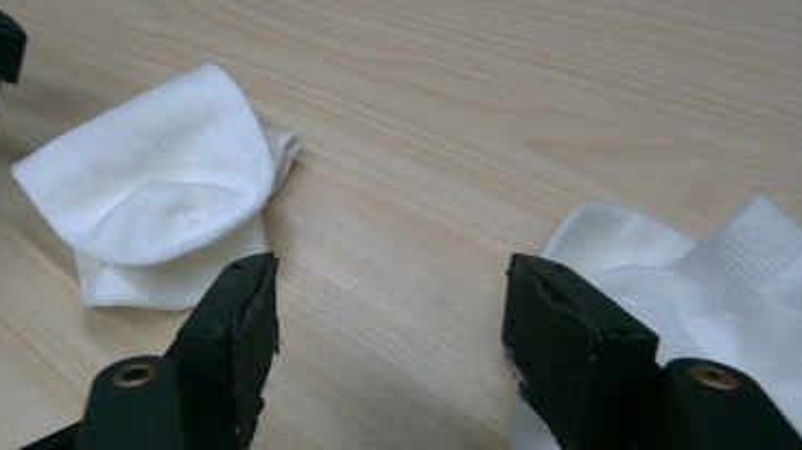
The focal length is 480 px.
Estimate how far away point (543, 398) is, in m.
0.081
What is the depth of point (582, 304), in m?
0.075
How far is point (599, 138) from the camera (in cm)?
18.1
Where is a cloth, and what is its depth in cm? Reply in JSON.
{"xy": [151, 184], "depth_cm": 16.8}
